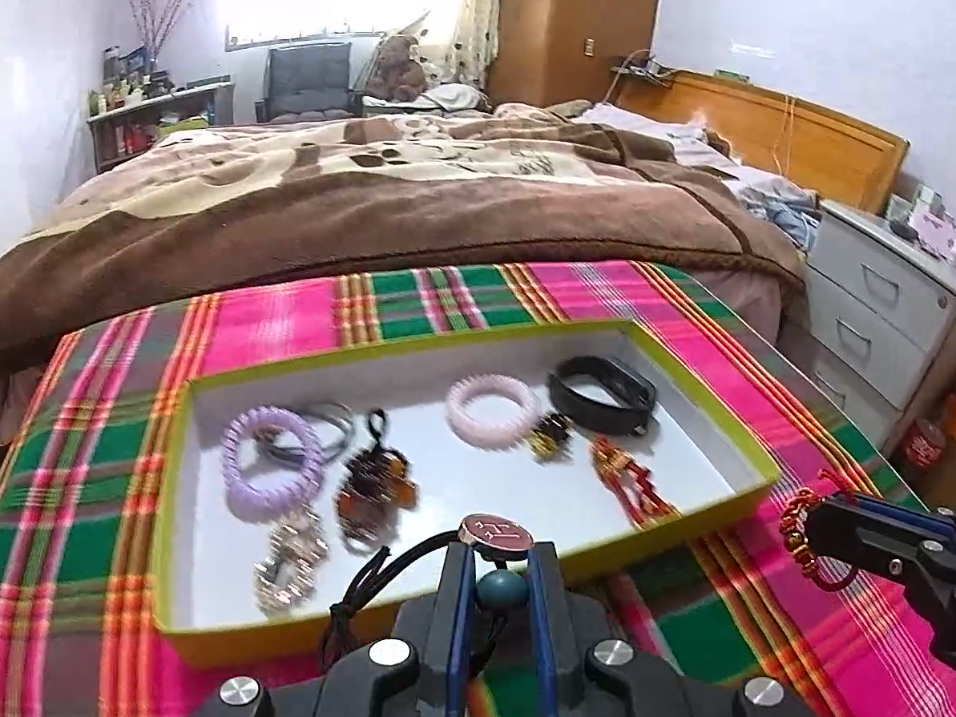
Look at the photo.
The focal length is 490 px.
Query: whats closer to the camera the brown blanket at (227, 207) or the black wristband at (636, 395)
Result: It looks like the black wristband is nearer.
